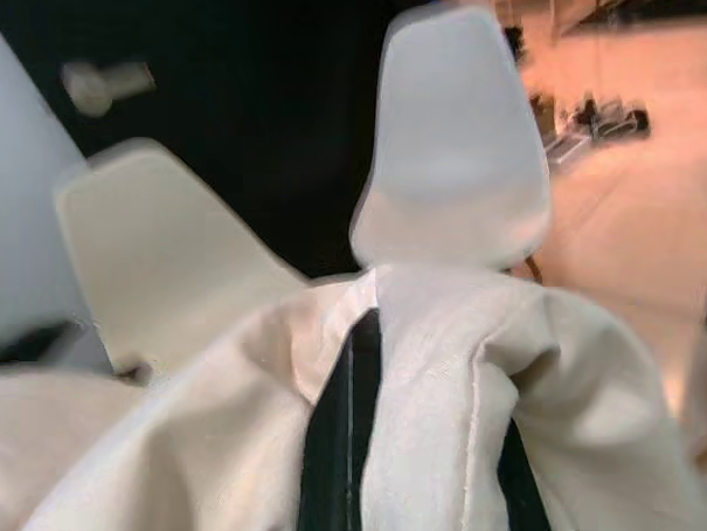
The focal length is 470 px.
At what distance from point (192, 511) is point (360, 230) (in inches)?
38.79

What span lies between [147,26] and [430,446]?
1035 mm

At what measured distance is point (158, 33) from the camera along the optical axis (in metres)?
0.902

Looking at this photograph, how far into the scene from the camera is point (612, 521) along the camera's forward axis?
0.313 feet

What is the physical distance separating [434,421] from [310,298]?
2.85 inches

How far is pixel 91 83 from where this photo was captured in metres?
0.884

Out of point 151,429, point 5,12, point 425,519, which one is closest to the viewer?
point 425,519

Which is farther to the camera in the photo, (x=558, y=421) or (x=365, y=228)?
(x=365, y=228)

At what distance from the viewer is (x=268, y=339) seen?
118 millimetres

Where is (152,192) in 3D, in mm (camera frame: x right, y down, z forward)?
(-378, -137, 890)

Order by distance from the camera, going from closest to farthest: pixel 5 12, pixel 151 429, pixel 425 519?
pixel 425 519
pixel 151 429
pixel 5 12

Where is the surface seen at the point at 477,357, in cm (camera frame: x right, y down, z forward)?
(1.7, 1.3, 6.7)

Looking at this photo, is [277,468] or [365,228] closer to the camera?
[277,468]

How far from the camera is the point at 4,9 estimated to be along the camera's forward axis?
2.649 feet

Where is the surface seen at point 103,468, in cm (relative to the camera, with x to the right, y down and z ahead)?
(-4.4, 3.6, 8.3)

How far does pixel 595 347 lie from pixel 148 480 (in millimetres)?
84

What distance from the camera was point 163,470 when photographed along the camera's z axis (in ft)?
0.276

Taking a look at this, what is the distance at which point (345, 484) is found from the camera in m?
0.063

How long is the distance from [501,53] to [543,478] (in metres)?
1.090

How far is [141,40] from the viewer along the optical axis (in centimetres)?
89.5

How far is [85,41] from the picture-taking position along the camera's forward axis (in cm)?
86.1

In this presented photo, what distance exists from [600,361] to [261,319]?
7.9 centimetres

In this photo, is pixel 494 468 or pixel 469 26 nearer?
pixel 494 468
